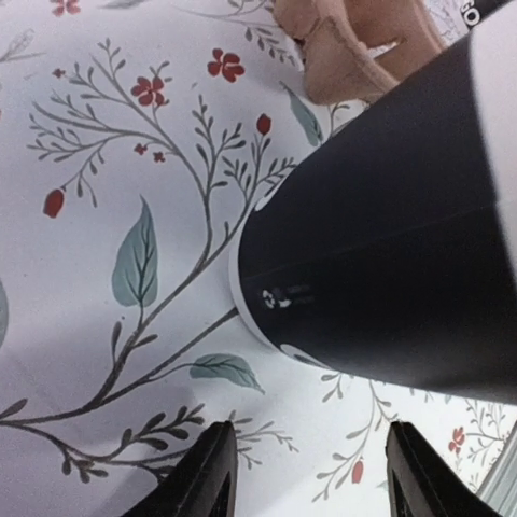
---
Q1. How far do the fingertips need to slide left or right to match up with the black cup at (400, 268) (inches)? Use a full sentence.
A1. The arm's lateral step to align the jaws with the black cup at (400, 268) is 0.5 inches to the right.

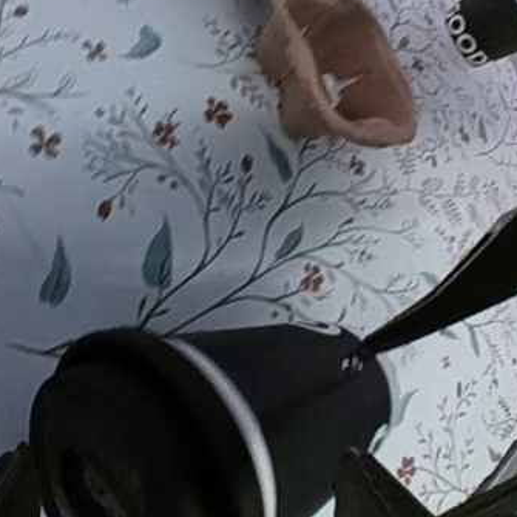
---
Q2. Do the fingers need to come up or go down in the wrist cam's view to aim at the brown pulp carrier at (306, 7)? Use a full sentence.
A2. For pointing at the brown pulp carrier at (306, 7), the required shift in the wrist image is up.

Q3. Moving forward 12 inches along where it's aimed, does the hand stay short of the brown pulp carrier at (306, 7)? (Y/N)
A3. N

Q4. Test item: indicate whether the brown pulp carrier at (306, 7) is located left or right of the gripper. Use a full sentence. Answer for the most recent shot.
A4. To bring the tool in line with the brown pulp carrier at (306, 7), nudge it right.

